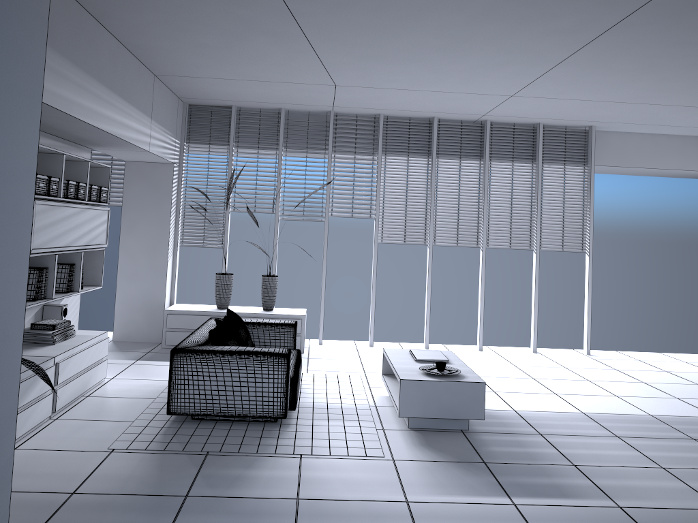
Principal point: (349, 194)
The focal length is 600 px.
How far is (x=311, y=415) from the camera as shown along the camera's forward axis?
476cm

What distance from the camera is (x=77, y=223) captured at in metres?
5.36

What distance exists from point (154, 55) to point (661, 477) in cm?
530

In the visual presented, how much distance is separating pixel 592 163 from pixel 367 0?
202 inches

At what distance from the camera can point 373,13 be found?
14.2 feet

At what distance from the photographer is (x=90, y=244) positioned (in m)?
5.68

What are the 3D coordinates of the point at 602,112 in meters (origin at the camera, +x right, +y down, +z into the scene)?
(3.06, -1.00, 7.23)

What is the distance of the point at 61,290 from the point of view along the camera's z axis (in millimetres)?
5363

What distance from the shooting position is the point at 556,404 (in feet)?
17.8

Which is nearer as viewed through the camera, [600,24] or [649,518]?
[649,518]

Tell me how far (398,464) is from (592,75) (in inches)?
155

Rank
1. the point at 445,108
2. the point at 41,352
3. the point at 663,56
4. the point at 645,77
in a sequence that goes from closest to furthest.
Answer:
the point at 41,352, the point at 663,56, the point at 645,77, the point at 445,108

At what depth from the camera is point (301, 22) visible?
4.61m

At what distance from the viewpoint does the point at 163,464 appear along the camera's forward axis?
3670 mm

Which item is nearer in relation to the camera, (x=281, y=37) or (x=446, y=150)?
(x=281, y=37)

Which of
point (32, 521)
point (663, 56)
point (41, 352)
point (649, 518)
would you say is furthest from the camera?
point (663, 56)

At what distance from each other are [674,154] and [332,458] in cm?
695

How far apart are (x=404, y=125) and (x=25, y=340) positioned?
202 inches

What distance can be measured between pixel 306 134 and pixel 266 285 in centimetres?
207

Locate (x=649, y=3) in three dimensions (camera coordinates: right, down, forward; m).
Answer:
(1.96, -1.25, 3.93)

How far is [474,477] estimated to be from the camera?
370 cm

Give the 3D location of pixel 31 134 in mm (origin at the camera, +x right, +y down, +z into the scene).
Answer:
(-838, -159, 1583)
